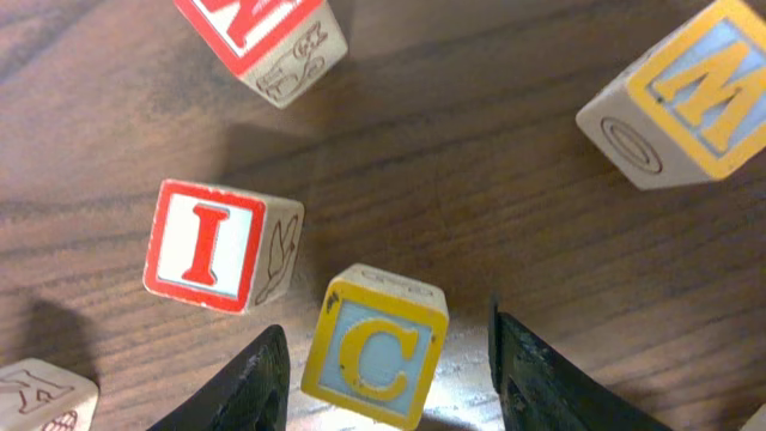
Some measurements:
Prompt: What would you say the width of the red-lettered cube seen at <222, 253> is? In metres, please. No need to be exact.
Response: 0.04

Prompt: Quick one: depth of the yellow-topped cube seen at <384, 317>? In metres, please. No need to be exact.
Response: 0.09

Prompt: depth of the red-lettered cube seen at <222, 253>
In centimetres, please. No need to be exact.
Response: 10

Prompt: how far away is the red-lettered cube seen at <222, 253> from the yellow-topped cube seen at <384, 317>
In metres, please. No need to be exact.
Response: 0.04

